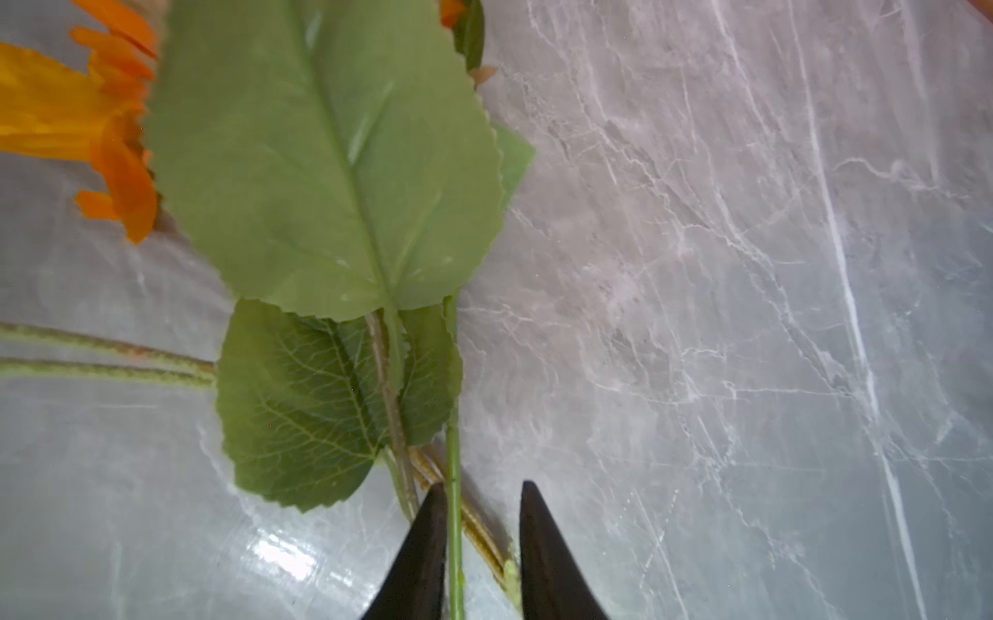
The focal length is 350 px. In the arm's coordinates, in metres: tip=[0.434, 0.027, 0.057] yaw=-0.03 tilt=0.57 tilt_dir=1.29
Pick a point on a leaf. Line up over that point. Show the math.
Leaf: pixel (301, 412)
Spot straight below the gripper: (463, 451)
Gap right in the image: about -0.054 m
Gap up in the image: about 0.021 m
Image right, in the arm's axes = (cos(yaw), sin(yaw)) = (cos(-0.03), sin(-0.03)) = (1.000, -0.030)
Image up, in the arm's axes = (-sin(yaw), cos(yaw)) = (0.030, 1.000)
Move = gap right * image right + gap up * image up = -0.054 * (1.000, -0.030) + 0.021 * (0.030, 1.000) = (-0.053, 0.023) m
Target = tip + move = (0.434, 0.027) + (-0.053, 0.023) = (0.381, 0.050) m
Length of the move = sqrt((-0.053)^2 + 0.023^2) = 0.058 m
Lined up before the move (within 0.02 m)? 0.058 >= 0.02, so no
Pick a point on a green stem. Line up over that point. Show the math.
Green stem: pixel (146, 373)
Spot straight below the gripper: (463, 451)
Gap right in the image: about -0.113 m
Gap up in the image: about 0.031 m
Image right, in the arm's axes = (cos(yaw), sin(yaw)) = (cos(-0.03), sin(-0.03)) = (1.000, -0.030)
Image up, in the arm's axes = (-sin(yaw), cos(yaw)) = (0.030, 1.000)
Move = gap right * image right + gap up * image up = -0.113 * (1.000, -0.030) + 0.031 * (0.030, 1.000) = (-0.112, 0.034) m
Target = tip + move = (0.434, 0.027) + (-0.112, 0.034) = (0.322, 0.061) m
Length of the move = sqrt((-0.112)^2 + 0.034^2) = 0.117 m
Lined up before the move (within 0.02 m)? 0.117 >= 0.02, so no
